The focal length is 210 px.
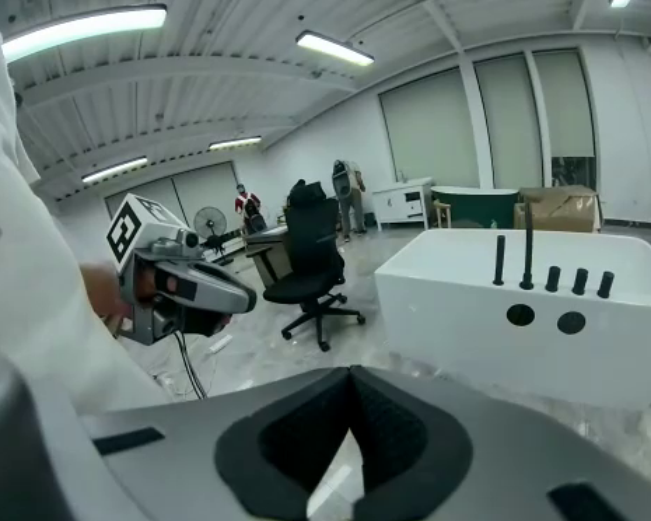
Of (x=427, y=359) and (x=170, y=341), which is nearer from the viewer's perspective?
(x=427, y=359)

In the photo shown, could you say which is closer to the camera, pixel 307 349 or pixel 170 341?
pixel 307 349

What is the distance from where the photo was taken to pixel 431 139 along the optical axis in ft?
9.982

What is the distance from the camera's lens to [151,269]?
191 millimetres

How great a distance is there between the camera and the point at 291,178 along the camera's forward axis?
18.470 feet

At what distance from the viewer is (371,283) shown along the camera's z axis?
6.914 feet

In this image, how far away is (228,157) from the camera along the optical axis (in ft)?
17.474

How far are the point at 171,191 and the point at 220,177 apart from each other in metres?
1.314

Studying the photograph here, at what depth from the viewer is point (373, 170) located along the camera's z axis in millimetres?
3978

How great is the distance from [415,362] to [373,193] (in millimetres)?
3130

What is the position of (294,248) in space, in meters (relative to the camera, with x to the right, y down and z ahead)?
(-0.251, -0.097, 1.726)

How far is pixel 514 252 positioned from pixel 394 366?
89.8 cm

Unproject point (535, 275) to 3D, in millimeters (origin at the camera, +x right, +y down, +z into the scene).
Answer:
(823, 54, 607)

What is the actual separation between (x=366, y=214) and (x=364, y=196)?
1.275ft

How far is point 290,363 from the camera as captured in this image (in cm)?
138.4

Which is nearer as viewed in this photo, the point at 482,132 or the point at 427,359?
the point at 427,359

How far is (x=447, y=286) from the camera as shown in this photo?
78.6 centimetres

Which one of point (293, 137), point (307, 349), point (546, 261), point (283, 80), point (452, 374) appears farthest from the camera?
point (293, 137)

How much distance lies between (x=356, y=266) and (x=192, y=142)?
4533mm

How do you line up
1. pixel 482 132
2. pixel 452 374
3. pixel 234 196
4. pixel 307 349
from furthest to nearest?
pixel 234 196
pixel 482 132
pixel 307 349
pixel 452 374

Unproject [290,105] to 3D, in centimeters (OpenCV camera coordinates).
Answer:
(-77.1, -315.2, 381.8)

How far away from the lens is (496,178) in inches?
102.80

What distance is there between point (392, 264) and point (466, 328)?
1.602 feet
